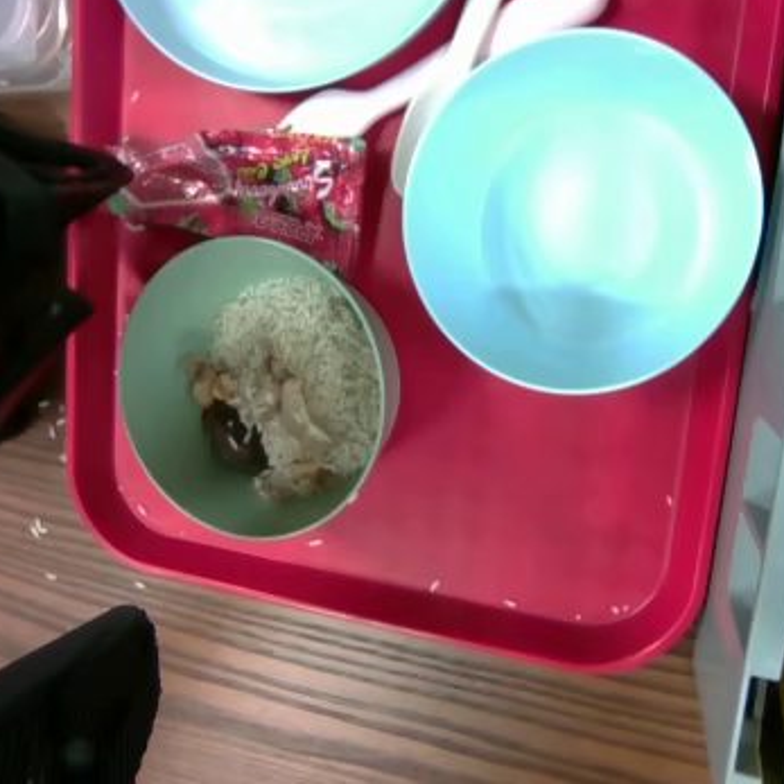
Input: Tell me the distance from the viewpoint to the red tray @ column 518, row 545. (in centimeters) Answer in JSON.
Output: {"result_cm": 31}
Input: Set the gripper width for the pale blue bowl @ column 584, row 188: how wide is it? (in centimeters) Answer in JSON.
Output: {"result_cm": 12}
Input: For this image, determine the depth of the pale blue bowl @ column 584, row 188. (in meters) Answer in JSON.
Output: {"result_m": 0.28}
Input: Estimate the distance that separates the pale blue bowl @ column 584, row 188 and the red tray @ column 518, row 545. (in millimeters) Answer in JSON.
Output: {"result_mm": 149}
